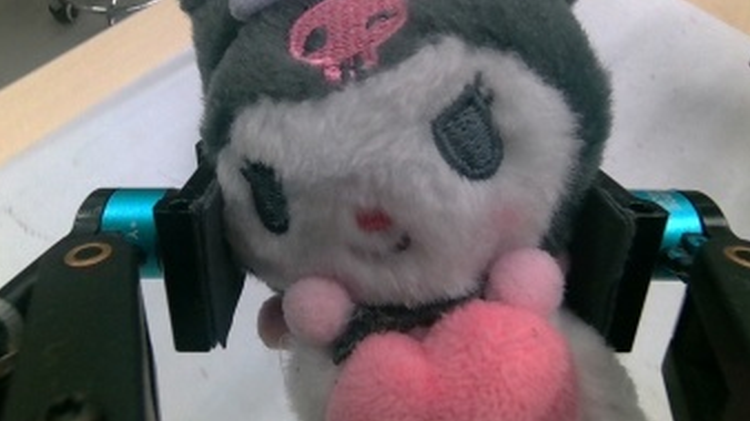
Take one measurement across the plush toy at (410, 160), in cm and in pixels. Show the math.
Real size ≈ 6.2 cm
Endpoints: (220, 180), (604, 141)
Size in pixels = sqrt((604 - 220)^2 + (180 - 141)^2) = 386 px
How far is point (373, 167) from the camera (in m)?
0.069
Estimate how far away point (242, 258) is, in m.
0.084
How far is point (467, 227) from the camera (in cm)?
7.1
